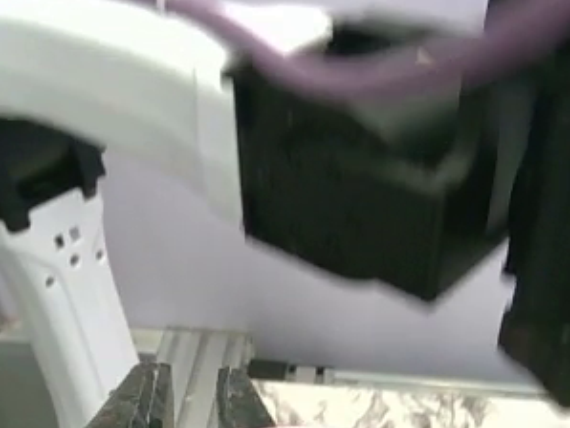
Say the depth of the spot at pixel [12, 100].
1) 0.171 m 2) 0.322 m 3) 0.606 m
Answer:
2
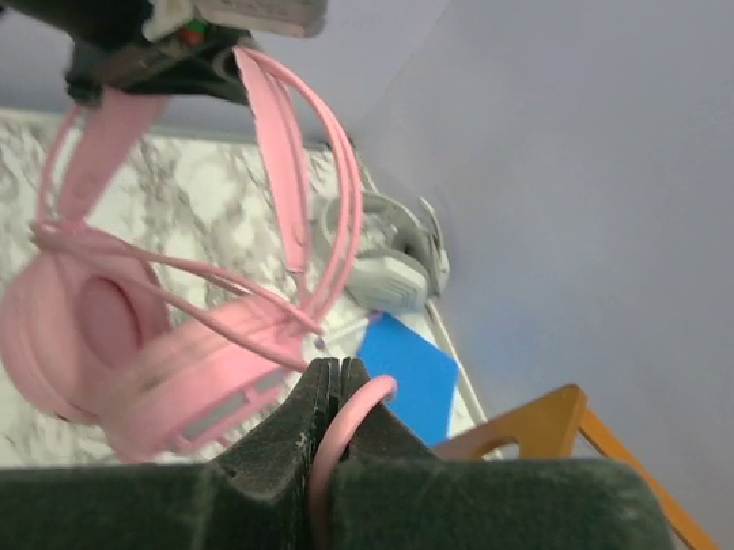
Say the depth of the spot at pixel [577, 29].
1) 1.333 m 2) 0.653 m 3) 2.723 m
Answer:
2
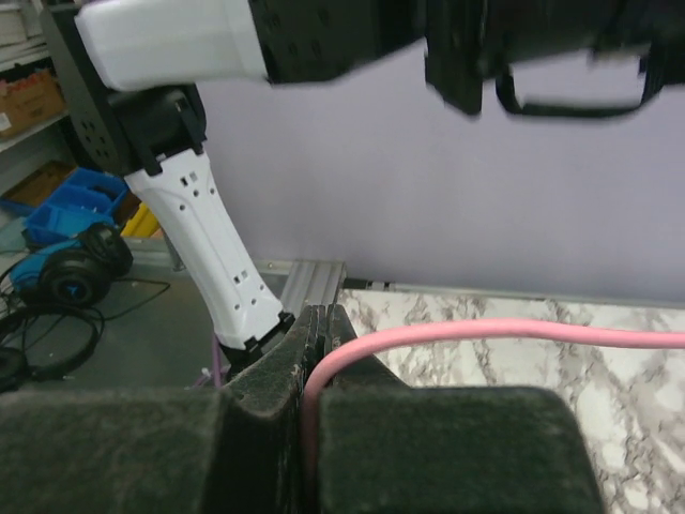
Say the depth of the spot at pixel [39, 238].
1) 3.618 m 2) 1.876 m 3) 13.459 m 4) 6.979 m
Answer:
2
